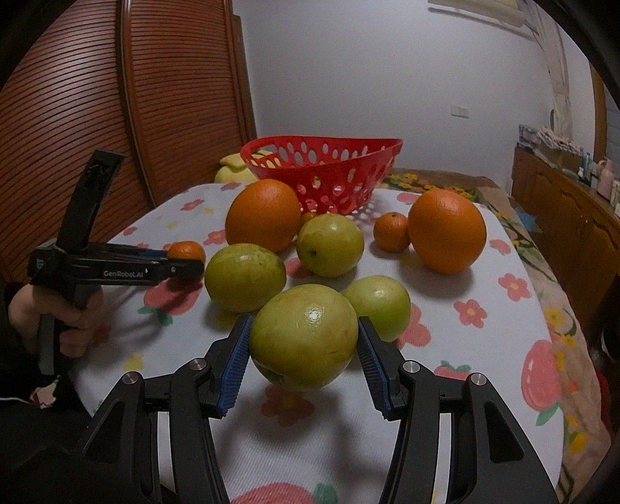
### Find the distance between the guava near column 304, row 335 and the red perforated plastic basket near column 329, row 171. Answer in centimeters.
Going straight from the guava near column 304, row 335 to the red perforated plastic basket near column 329, row 171 covers 20 cm.

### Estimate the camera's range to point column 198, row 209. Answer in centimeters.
Along the camera's viewing axis, point column 198, row 209 is 42 cm out.

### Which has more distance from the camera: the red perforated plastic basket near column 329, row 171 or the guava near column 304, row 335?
Of the guava near column 304, row 335 and the red perforated plastic basket near column 329, row 171, the one farther from the camera is the red perforated plastic basket.

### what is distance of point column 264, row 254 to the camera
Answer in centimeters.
In this image, the depth of point column 264, row 254 is roughly 19 cm.

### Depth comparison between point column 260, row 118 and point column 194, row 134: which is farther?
Between point column 260, row 118 and point column 194, row 134, the one lying at greater depth is point column 260, row 118.

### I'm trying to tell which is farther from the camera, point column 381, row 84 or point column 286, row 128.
Checking point column 381, row 84 against point column 286, row 128, the farther from the camera turns out to be point column 286, row 128.

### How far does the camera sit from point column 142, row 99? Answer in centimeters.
The distance from the camera to point column 142, row 99 is 62 cm.

